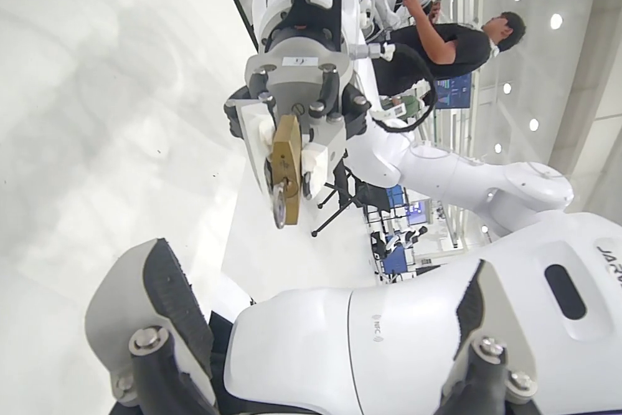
**Question:** distance camera the key
A: 86 mm
B: 143 mm
C: 52 mm
D: 239 mm
**Answer:** B

**Question:** will need to grip the brass lock, how wide is it
**Answer:** 14 mm.

**Question:** What is the longest dimension of the brass lock?
A: 30 mm
B: 53 mm
**Answer:** B

**Question:** how far away is the brass lock from the camera in this shot
A: 191 mm
B: 130 mm
C: 88 mm
D: 281 mm
**Answer:** B

